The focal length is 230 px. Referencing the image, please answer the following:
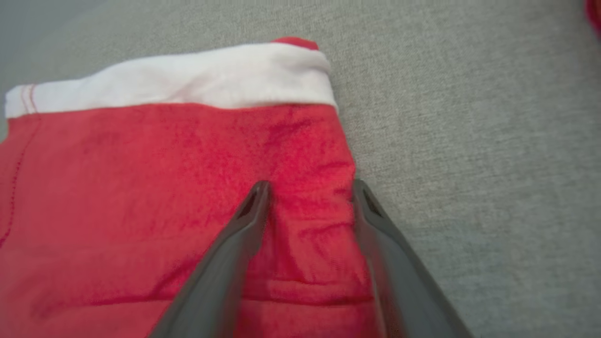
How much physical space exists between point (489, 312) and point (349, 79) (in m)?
0.106

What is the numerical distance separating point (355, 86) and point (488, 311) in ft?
0.329

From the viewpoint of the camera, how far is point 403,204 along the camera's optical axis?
9.0 cm

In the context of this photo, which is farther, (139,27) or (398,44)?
(139,27)

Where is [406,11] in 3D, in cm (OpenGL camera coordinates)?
(5.4, 7.9, -11.5)

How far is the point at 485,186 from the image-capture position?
0.277 feet

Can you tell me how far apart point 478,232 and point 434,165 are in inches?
1.10

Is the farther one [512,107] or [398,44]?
[398,44]

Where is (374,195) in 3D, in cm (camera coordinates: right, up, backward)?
(3.0, -1.1, -9.3)

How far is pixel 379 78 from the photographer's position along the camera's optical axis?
0.108m

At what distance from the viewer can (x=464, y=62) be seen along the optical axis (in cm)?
10.0

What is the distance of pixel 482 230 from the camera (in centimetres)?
8.1

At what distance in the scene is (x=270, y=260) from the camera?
9.5 cm

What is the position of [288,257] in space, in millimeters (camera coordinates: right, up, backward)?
(-5, -36, -94)

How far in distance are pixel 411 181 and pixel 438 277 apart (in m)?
0.035

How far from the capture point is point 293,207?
9.9 cm

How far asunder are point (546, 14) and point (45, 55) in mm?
420

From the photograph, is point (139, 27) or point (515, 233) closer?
point (515, 233)

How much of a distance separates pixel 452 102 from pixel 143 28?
0.743 feet

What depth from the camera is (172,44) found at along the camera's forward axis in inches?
6.29

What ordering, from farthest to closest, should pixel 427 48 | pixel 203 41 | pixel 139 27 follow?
1. pixel 139 27
2. pixel 203 41
3. pixel 427 48

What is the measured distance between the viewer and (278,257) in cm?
9.7

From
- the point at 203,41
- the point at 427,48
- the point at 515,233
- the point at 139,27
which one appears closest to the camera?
the point at 515,233
